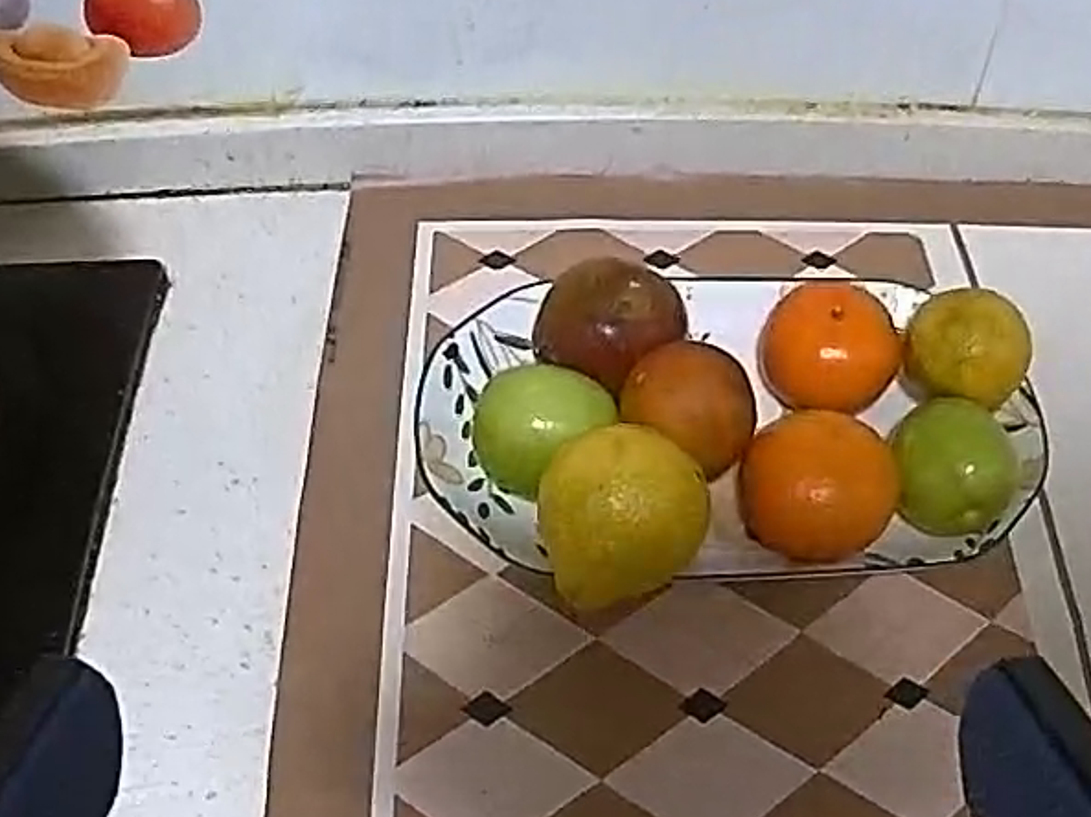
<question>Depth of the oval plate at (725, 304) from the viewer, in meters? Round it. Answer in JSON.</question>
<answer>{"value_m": 0.53}</answer>
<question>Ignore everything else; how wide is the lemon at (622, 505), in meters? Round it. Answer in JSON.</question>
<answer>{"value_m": 0.06}</answer>
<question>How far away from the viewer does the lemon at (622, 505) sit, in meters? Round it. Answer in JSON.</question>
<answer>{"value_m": 0.39}</answer>
